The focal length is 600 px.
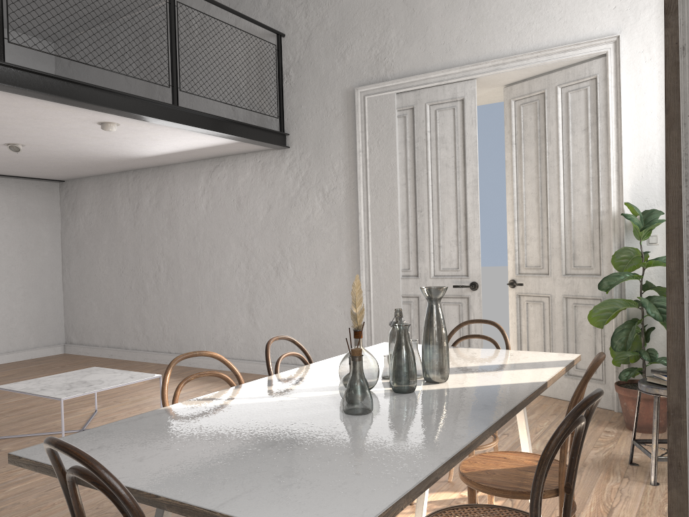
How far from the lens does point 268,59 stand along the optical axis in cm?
610

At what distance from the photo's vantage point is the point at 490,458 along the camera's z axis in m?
2.45

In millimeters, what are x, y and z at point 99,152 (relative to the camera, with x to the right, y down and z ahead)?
(-2606, -1181, 6341)

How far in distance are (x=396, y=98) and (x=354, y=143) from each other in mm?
602

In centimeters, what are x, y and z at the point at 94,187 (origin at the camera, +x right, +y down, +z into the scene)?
(-340, -104, 812)

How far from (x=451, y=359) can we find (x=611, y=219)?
2.52 metres

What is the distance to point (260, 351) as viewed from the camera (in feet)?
21.8

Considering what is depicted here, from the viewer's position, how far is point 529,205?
535 cm

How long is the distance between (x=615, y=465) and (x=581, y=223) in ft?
6.87

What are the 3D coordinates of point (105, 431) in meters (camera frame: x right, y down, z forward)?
(-0.74, 0.52, 1.84)

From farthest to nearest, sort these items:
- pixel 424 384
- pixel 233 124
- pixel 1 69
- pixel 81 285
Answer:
pixel 81 285
pixel 233 124
pixel 1 69
pixel 424 384

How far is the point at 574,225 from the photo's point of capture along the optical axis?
4.98 metres

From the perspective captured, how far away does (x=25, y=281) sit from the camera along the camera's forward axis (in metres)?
8.12

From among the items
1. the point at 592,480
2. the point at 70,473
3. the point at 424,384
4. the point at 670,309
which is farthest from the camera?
the point at 592,480

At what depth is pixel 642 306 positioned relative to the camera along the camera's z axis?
4.03 metres

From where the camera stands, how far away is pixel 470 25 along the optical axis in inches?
207

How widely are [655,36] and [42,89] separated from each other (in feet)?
14.6

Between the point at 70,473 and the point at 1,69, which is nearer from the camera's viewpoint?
the point at 70,473

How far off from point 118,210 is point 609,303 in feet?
20.0

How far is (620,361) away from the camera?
14.5 feet

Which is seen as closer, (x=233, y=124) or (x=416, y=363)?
(x=416, y=363)

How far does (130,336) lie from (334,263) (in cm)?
335

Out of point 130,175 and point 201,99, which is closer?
point 201,99
